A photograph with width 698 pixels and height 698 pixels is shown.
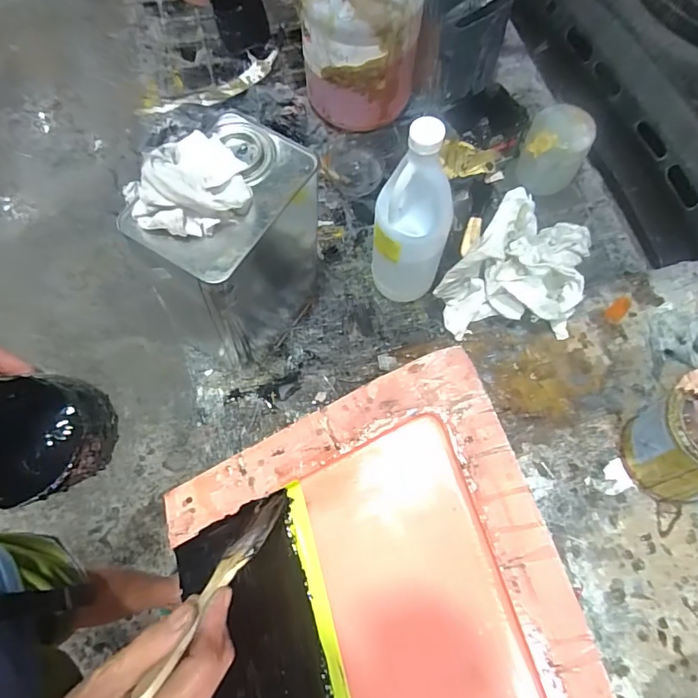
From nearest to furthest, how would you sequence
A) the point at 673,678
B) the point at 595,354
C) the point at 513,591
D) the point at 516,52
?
the point at 513,591 < the point at 673,678 < the point at 595,354 < the point at 516,52

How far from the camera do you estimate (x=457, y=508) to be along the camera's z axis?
0.364m

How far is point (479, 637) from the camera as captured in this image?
339 mm

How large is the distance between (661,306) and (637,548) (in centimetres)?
29.2

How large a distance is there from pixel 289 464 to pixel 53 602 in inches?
13.38

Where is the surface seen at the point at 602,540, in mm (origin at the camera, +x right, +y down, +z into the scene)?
(272, 206, 514)

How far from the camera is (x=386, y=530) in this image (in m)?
0.370

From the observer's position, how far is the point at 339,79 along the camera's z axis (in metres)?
0.620

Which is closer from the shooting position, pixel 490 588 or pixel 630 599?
pixel 490 588

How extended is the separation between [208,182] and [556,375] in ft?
1.470

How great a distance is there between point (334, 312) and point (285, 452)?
0.270 meters

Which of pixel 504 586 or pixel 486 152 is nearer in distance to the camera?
pixel 504 586

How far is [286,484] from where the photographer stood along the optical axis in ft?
1.264

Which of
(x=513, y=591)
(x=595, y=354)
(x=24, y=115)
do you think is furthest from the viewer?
(x=24, y=115)

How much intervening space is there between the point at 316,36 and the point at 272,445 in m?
0.494

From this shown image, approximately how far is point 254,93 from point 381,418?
56.9 cm

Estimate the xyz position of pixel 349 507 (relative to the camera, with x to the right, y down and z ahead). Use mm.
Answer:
(1, 126, 380)

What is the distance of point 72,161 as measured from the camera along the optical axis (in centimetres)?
158.1

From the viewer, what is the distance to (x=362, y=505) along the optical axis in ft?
1.243

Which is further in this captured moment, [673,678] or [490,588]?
[673,678]

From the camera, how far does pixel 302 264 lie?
0.623m

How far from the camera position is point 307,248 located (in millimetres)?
620

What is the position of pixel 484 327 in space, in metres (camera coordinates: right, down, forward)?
(0.171, -0.028, 0.606)
